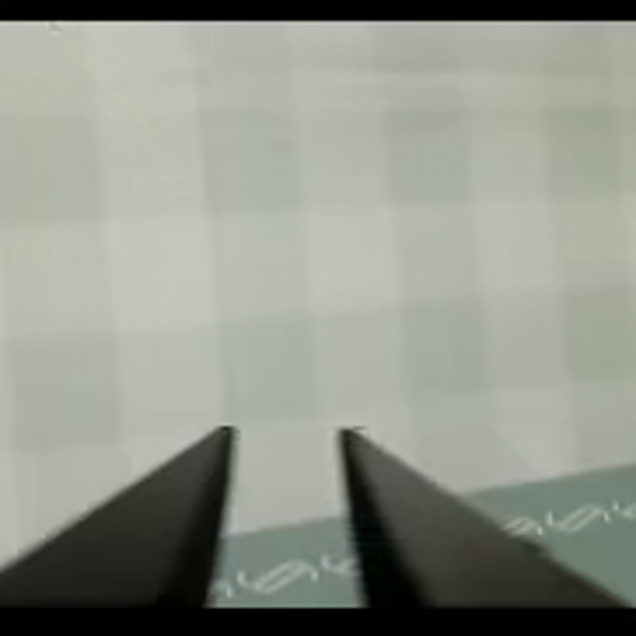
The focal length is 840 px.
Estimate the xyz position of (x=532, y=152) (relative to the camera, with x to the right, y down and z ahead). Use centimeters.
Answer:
(9.6, -7.4, 37.8)

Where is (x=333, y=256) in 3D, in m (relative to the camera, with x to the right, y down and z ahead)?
(0.006, -0.025, 0.344)

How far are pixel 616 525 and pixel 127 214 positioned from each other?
254 mm

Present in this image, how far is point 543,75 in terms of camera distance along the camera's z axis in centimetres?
38.2

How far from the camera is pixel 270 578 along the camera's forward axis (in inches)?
12.82

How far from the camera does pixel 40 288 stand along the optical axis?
0.999 feet

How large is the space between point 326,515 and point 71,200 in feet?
0.52

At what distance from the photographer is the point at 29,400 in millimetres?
301

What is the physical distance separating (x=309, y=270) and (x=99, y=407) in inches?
3.87

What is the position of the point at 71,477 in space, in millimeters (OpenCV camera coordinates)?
(-90, 58, 304)

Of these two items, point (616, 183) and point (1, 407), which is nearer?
point (1, 407)

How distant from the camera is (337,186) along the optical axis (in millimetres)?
346

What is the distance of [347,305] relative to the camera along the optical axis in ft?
1.13

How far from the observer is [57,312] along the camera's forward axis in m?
0.31

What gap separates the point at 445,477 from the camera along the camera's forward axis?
0.35 m

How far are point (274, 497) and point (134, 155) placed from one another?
143 mm

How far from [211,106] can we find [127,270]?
7.3 centimetres

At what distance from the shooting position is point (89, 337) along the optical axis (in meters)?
0.31

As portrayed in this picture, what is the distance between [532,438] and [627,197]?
0.12 meters
